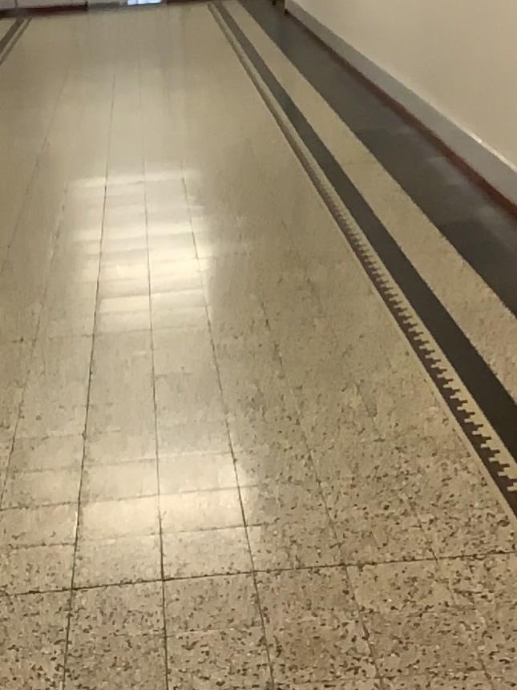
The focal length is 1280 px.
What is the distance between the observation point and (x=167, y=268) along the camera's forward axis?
4978mm

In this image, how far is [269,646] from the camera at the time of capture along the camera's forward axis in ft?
8.68

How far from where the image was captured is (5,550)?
10.0 feet

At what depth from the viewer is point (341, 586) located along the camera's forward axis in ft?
9.33

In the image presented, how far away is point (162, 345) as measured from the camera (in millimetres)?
4212

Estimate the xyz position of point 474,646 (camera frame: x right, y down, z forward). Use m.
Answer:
(0.42, 0.58, 2.61)

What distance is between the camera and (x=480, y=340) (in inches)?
163

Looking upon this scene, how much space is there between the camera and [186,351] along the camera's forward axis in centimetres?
416

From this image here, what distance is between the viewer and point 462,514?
3108mm

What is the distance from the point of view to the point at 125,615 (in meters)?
2.77
